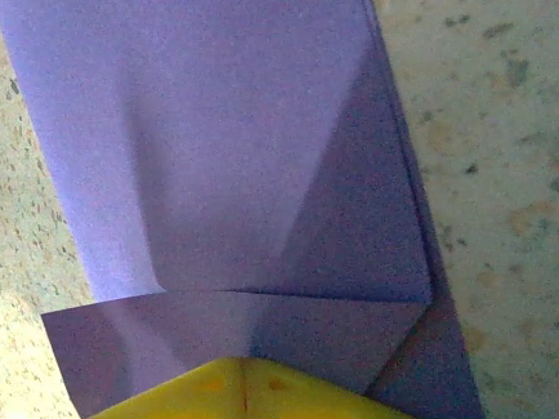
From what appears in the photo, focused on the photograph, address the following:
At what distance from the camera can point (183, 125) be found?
0.278 feet

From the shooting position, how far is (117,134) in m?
0.10

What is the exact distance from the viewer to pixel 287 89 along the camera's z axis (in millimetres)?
69

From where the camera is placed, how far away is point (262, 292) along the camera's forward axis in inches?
3.32

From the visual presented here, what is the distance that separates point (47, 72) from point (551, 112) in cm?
10.3

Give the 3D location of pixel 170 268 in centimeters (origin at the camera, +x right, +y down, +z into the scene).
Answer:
(-2.2, 1.2, 10.0)

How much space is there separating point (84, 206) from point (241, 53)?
2.59 inches

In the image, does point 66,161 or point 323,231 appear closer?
point 323,231

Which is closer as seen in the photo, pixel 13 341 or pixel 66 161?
pixel 66 161

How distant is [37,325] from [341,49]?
15.5cm

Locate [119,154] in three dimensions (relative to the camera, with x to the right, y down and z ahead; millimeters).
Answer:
(-33, -11, 101)

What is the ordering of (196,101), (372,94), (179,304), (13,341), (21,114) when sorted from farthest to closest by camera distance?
(13,341)
(21,114)
(179,304)
(196,101)
(372,94)

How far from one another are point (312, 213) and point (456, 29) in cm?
3.0

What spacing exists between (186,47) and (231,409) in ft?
0.18

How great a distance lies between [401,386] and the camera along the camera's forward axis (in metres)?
0.07

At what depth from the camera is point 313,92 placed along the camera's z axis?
0.07 meters

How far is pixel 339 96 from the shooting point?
0.209ft

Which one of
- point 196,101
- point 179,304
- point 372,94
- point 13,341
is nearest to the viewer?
point 372,94

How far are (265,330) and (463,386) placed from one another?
0.108 feet

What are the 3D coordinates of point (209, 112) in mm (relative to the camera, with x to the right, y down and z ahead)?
(-11, -15, 80)

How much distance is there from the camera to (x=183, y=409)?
71mm

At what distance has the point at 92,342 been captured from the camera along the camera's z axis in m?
0.12

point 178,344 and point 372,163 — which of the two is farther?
point 178,344
